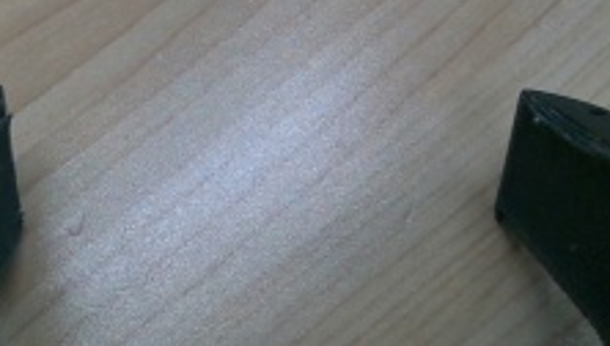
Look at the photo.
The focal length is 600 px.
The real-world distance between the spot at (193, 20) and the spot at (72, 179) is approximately 4 centimeters.
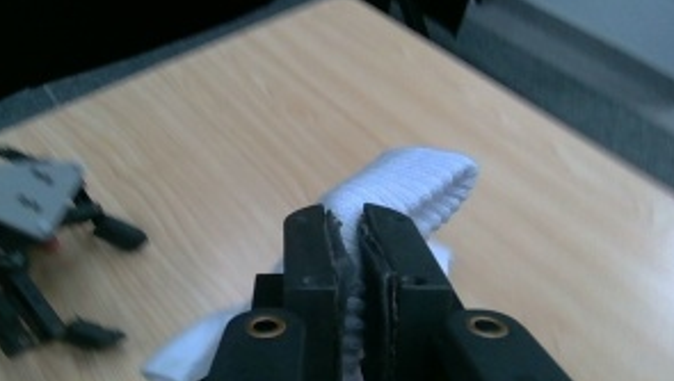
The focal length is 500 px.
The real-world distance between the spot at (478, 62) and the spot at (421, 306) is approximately 163 centimeters.
